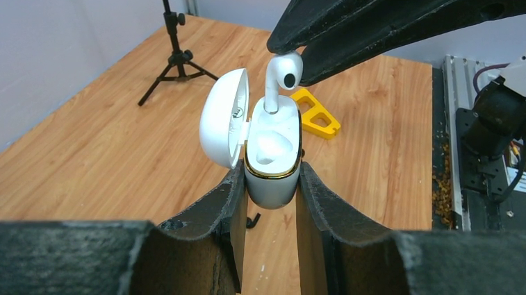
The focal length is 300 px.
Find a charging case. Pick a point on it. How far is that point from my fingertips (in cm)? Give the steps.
Where the fingertips would meet: pixel (273, 166), depth ≈ 14.9 cm
Charging case: pixel (269, 135), depth ≈ 12.1 cm
Ahead = object depth - fingertip depth = 12.1 - 14.9 = -2.8 cm
Right of the fingertips ≈ -0.1 cm
Down from the fingertips ≈ -1.6 cm
Straight-line distance = √(ahead² + right² + down²) = √((-2.8)² + (-0.1)² + (-1.6)²) = 3.2 cm
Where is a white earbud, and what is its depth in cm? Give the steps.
Location: (286, 64)
Edges: (265, 81), (298, 83)
Apparent size = √((298 - 265)² + (83 - 81)²) = 33 px
Physical size ≈ 1.4 cm
Depth = focal length · physical size / apparent size = 300 · 1.4 / 33 = 12.7 cm
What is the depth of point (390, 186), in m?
0.485
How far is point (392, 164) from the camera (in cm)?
51.5
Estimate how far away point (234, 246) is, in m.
0.083
